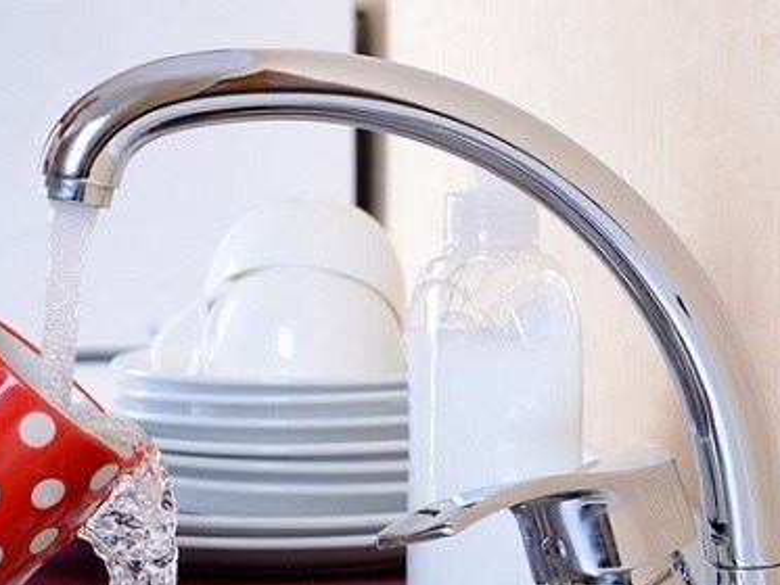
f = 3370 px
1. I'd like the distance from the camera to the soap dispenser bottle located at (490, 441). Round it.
1.4 m
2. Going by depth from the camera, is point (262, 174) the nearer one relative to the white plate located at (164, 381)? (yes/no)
no
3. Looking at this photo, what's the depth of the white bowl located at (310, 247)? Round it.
1.8 m
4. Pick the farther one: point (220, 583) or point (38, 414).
point (220, 583)
